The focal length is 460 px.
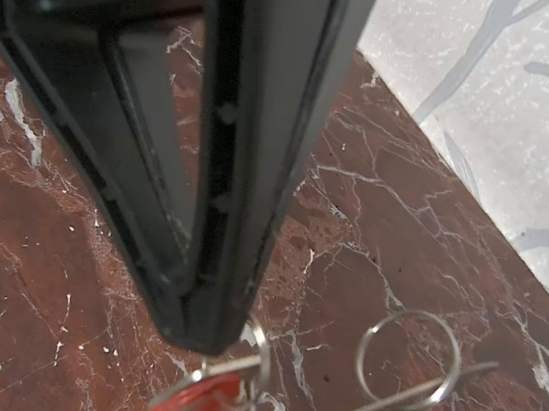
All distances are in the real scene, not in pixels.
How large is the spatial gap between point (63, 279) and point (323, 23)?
27.6 cm

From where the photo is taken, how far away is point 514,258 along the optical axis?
54.4 centimetres

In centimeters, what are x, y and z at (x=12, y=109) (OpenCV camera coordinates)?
(-20.4, -7.0, 35.0)

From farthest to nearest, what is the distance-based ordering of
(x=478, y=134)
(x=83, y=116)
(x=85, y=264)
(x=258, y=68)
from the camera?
(x=478, y=134)
(x=85, y=264)
(x=83, y=116)
(x=258, y=68)

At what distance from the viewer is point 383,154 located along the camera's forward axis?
54.9 centimetres

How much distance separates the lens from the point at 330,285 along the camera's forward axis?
1.290 feet

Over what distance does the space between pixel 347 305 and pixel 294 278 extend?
0.163 feet

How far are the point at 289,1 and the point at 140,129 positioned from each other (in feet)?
0.151

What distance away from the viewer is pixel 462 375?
0.400 metres

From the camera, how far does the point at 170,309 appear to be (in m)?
0.088

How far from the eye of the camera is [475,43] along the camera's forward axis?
600 mm

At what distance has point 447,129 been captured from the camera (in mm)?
644

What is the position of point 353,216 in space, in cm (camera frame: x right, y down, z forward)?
(7.5, 1.0, 46.0)

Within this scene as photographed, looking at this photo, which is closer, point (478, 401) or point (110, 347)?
point (110, 347)

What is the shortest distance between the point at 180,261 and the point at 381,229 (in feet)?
1.300

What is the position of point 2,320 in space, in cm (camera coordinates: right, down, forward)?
(-15.9, 6.3, 26.3)

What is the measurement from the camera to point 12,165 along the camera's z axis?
322 millimetres

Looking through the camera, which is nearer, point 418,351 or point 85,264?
point 85,264

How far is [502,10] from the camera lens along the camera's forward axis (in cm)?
57.3

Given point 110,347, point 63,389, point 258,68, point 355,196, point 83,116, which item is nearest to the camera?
point 258,68

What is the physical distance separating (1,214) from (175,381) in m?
0.154

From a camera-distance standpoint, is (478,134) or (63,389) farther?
(478,134)

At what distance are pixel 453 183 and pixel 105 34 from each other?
1.812 ft
